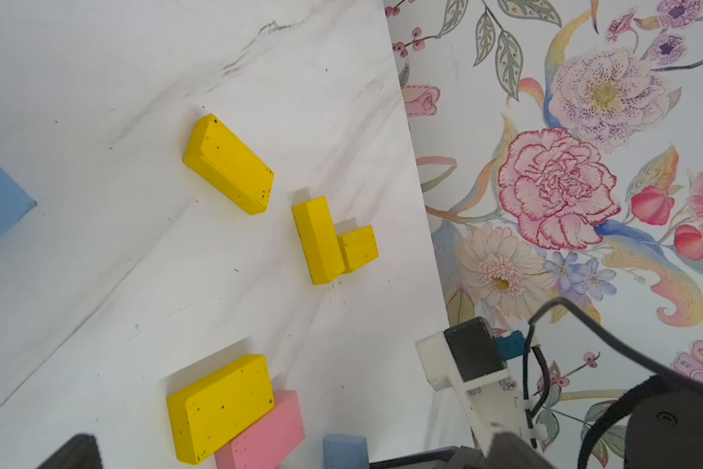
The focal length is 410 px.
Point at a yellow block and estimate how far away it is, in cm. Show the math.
Pixel: (214, 407)
Edges: (173, 435), (270, 384)
Size in the image = sqrt((270 - 173)**2 + (435 - 384)**2) = 110 px
Physical size ~ 5.9 cm
Distance from the camera = focal length * physical size / size in the image = 410 * 5.9 / 110 = 22.0 cm
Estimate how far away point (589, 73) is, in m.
0.51
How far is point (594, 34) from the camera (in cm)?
50.7
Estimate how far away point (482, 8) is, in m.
0.57
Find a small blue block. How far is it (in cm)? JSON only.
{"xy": [347, 453], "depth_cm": 28.3}
